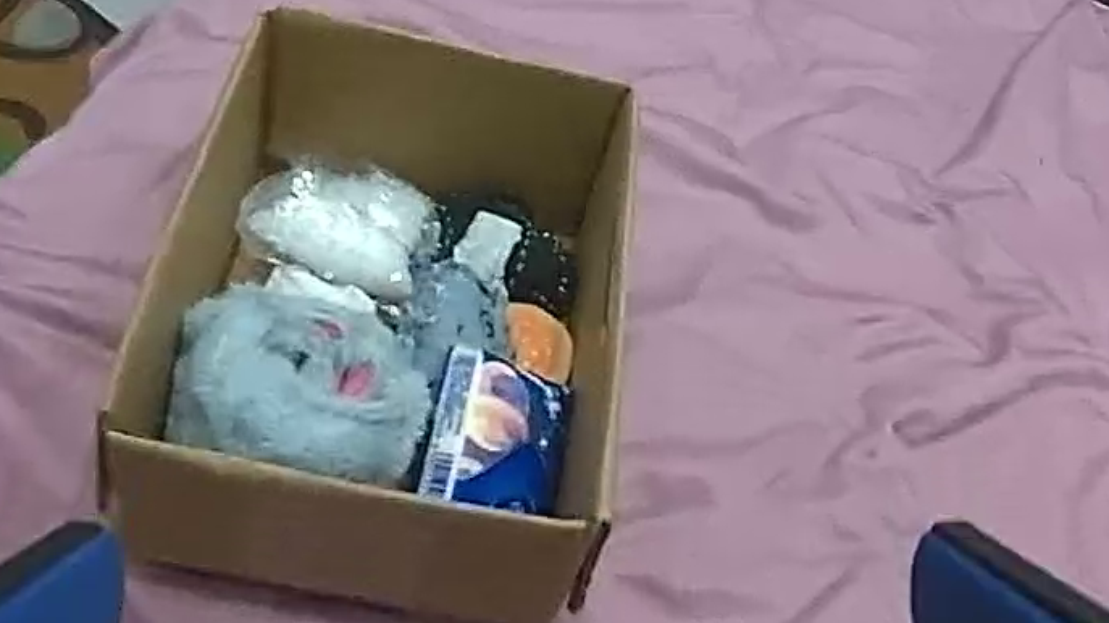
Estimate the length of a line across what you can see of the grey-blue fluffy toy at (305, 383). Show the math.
Actual size ~ 8.6 cm
Opposite edges: (177, 355), (428, 410)
Apparent size = sqrt((428 - 177)**2 + (410 - 355)**2) = 257 px
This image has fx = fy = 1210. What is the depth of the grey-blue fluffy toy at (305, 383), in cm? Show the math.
Depth = focal length * actual size / apparent size = 1210 * 8.6 / 257 = 40.5 cm
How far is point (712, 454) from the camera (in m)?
0.479
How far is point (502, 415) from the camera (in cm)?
40.2
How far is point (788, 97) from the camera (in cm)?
63.2
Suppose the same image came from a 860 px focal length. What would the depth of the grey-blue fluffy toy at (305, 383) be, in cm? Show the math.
Depth = focal length * actual size / apparent size = 860 * 8.6 / 257 = 28.8 cm
